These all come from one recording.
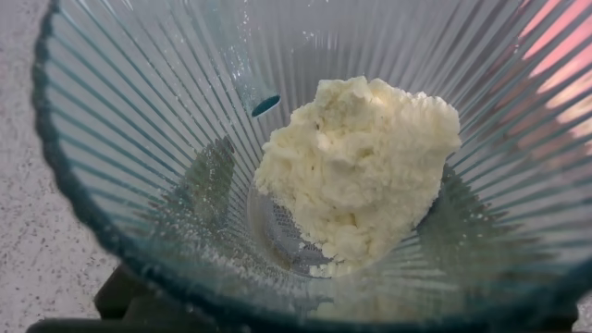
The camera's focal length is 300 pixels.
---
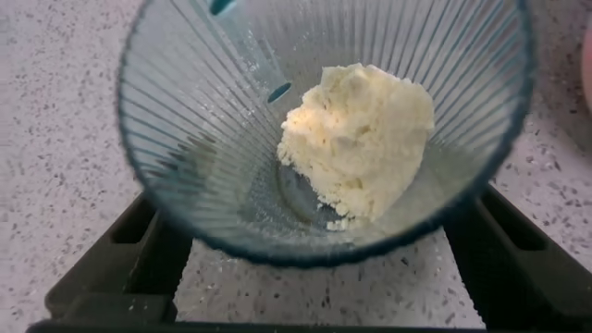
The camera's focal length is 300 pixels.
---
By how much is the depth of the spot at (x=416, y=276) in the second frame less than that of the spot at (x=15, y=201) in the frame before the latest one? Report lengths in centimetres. 9.1
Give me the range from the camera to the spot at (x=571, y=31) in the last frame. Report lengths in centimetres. 15.5
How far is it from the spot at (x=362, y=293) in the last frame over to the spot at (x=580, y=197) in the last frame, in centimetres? 11.0
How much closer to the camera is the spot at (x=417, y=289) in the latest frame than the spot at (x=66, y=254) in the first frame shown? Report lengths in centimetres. 7.0
